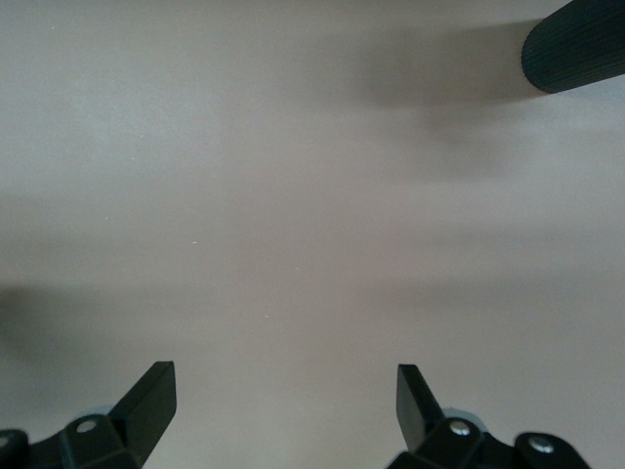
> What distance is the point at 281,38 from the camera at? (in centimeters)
49.2 cm.
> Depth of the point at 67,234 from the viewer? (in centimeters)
55.1 cm.
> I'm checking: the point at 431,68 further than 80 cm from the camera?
No.
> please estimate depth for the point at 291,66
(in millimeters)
499 mm.
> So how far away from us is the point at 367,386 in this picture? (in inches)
23.4 in.
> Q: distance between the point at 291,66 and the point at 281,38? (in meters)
0.037 m.
